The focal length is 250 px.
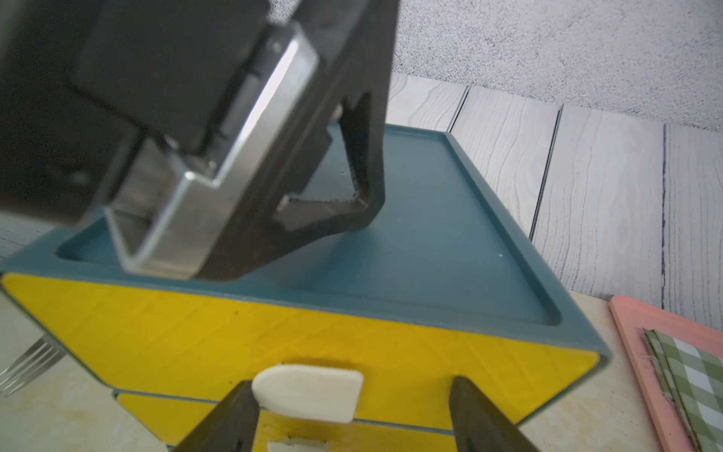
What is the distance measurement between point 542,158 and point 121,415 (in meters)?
0.579

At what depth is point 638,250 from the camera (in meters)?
0.386

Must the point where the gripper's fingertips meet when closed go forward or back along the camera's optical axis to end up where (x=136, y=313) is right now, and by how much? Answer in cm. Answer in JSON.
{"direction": "back", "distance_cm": 1.8}

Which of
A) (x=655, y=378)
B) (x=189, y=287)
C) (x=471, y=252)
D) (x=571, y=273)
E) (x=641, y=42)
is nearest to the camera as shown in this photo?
(x=189, y=287)

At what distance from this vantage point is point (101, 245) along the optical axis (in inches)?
3.24

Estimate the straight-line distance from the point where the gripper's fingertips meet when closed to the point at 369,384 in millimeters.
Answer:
5

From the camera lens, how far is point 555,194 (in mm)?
390

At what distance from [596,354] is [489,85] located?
38.5 cm

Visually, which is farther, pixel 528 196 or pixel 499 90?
pixel 528 196

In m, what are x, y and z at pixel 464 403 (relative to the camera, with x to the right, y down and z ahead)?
(0.035, 0.050, 0.082)

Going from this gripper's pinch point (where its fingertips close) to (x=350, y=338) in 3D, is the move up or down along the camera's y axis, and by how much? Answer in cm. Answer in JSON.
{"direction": "up", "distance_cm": 2.2}

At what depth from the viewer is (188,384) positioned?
0.329 feet

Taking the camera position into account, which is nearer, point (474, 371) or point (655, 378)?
point (474, 371)

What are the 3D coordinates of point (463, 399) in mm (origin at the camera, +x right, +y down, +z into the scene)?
(35, 48, 82)

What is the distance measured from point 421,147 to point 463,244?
0.378 ft

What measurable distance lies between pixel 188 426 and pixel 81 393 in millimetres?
226

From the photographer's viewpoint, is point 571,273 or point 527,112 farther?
point 571,273

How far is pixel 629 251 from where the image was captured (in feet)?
1.281

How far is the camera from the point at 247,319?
78 mm

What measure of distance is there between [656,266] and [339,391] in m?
0.554

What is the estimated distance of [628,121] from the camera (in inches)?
12.91

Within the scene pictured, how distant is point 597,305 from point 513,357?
49.2cm

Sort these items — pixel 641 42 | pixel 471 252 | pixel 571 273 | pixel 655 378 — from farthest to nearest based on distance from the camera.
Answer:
pixel 571 273 > pixel 655 378 > pixel 641 42 > pixel 471 252

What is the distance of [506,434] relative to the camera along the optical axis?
0.215 feet

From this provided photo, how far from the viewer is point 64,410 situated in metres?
0.232

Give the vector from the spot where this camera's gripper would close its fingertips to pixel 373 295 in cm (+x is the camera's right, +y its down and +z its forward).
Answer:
(0.5, -3.3, -1.0)

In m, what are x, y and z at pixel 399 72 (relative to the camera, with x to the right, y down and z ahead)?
(0.066, -0.238, 0.388)
